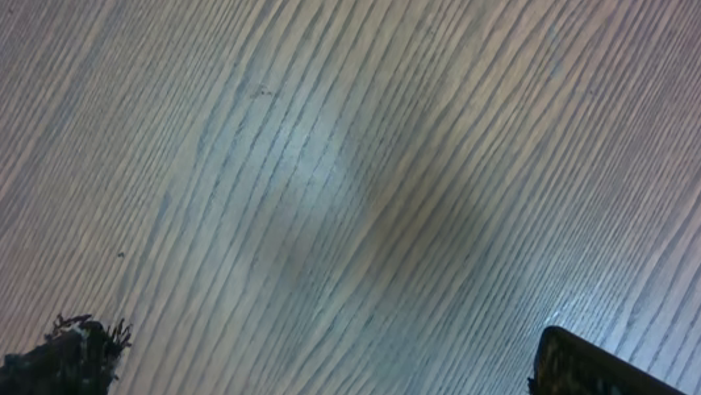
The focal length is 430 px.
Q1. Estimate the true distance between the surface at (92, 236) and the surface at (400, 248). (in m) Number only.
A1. 0.197

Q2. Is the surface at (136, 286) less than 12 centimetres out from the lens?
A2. no

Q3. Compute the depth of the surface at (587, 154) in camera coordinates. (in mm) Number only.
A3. 267

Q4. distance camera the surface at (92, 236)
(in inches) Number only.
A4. 10.5

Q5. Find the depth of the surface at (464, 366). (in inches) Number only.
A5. 10.7

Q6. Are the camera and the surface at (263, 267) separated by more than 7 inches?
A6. yes

